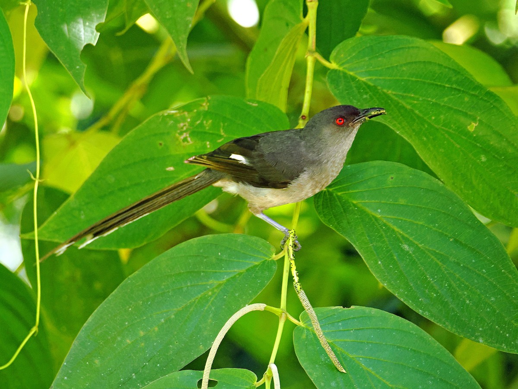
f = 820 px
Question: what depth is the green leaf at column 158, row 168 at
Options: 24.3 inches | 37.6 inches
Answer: 24.3 inches

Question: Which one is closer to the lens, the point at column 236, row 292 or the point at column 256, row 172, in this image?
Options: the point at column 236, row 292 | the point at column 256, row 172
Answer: the point at column 236, row 292

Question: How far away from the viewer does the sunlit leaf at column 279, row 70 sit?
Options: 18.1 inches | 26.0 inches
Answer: 26.0 inches

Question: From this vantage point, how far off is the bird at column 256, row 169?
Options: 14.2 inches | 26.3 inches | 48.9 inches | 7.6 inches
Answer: 26.3 inches

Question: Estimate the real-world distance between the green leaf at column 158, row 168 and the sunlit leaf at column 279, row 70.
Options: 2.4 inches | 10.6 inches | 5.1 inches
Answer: 5.1 inches

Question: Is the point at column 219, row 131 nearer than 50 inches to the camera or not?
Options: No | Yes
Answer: Yes

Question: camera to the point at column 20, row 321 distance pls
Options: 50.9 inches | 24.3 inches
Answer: 24.3 inches

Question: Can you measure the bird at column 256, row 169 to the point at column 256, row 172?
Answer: 0.1 inches

